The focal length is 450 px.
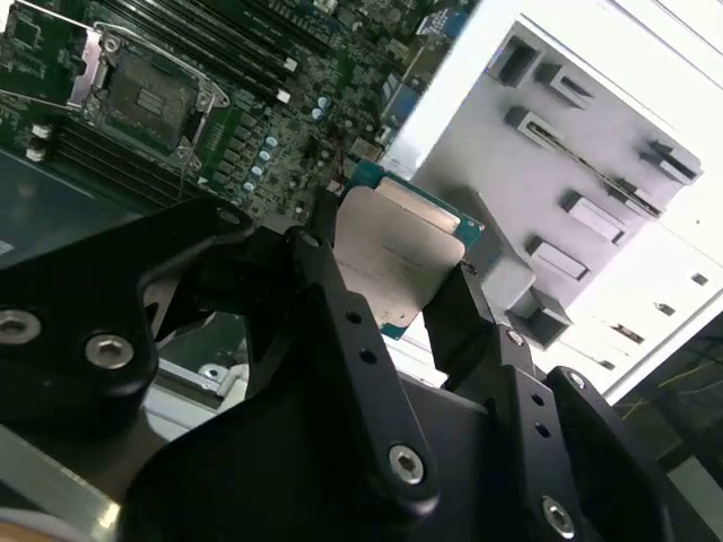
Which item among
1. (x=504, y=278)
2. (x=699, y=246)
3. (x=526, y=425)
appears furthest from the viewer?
(x=699, y=246)

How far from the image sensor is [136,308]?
0.226ft

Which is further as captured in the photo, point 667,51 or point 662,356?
point 662,356

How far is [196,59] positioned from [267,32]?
56 millimetres

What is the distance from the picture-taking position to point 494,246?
26.7cm

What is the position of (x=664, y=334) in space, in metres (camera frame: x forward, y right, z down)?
(0.445, 0.307, 0.067)

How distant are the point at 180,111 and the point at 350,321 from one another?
310 mm

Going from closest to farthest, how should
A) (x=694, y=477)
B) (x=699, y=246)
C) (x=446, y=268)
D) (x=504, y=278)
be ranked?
(x=446, y=268) → (x=504, y=278) → (x=699, y=246) → (x=694, y=477)

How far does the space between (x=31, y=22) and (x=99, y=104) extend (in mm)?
66

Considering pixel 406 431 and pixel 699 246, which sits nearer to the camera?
pixel 406 431

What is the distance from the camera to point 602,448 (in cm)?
9.5

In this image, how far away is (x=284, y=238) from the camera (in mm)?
110

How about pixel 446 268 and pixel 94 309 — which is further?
pixel 446 268

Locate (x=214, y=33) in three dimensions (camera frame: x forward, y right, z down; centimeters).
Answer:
(31.2, -10.3, -16.6)

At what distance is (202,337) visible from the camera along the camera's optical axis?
0.296 m

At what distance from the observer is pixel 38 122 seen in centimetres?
32.9

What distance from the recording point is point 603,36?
0.324m

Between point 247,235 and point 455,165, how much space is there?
11.48 inches

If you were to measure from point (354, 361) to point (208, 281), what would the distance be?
44 millimetres

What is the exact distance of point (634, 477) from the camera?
0.087 metres

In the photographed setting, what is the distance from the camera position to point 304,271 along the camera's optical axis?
0.094 metres

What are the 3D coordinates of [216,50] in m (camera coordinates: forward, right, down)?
(0.317, -0.103, -0.156)
